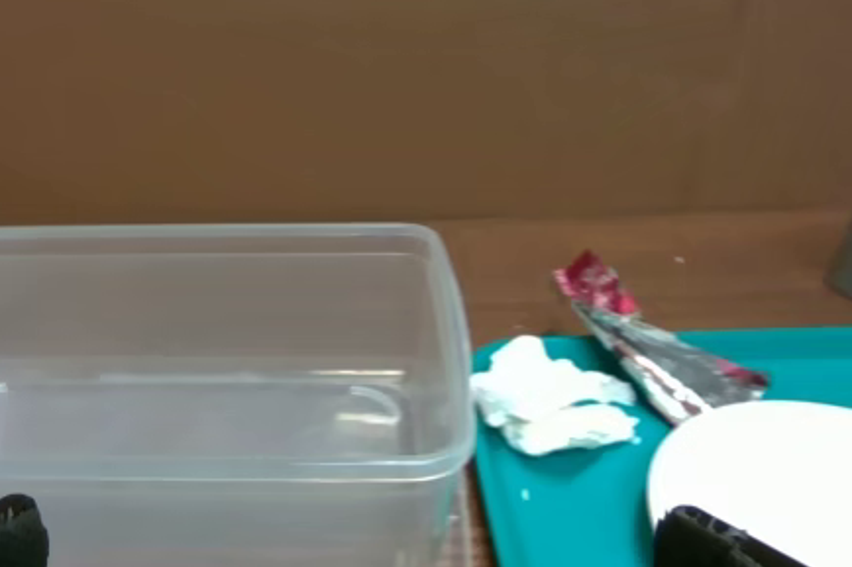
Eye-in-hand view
Operator: Looking at the gripper, is the teal tray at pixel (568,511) off to its left or its right?
A) left B) right
Robot: B)
Operator: Along the approach axis only, how far from the fingertips to the teal tray?
A) 10.9 cm B) 16.0 cm C) 23.4 cm D) 34.2 cm
Robot: B)
